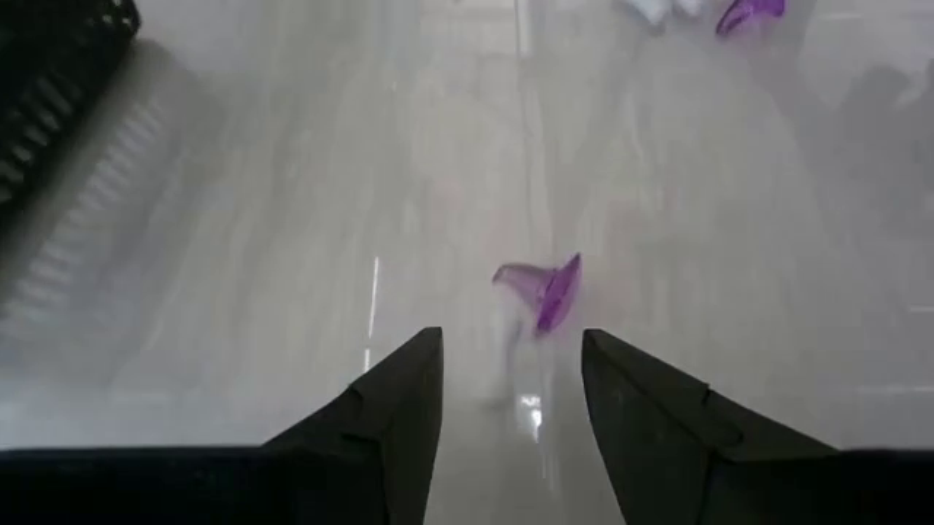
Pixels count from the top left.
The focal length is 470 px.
**what in-plane offset gets the end effector aligned with the tiny purple plastic witch-hat trinket at pixel [543, 292] in the wrist cam view**
right 1.0 centimeters / up 0.2 centimeters

**How far must the end effector move forward until its tips are level with the tiny purple plastic witch-hat trinket at pixel [543, 292]?**
~2.8 centimeters

